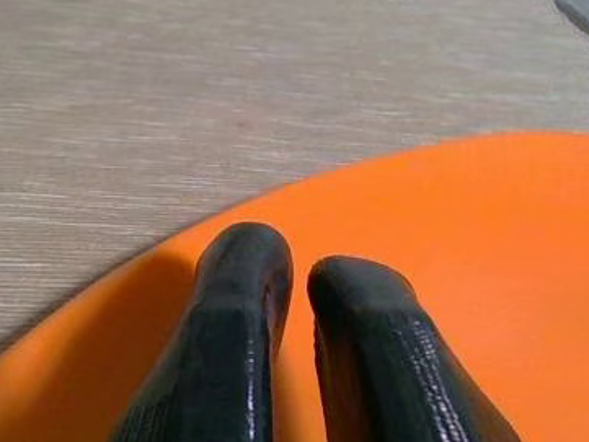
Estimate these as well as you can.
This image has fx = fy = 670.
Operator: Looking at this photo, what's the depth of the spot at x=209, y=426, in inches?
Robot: around 2.4 in
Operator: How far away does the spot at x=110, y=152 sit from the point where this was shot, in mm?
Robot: around 177 mm
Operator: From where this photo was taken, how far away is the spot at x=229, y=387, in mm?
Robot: around 65 mm
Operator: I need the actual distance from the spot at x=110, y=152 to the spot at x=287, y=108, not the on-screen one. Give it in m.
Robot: around 0.062 m
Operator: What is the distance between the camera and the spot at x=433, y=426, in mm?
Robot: around 64 mm
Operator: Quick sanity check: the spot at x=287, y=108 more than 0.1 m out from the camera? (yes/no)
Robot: yes
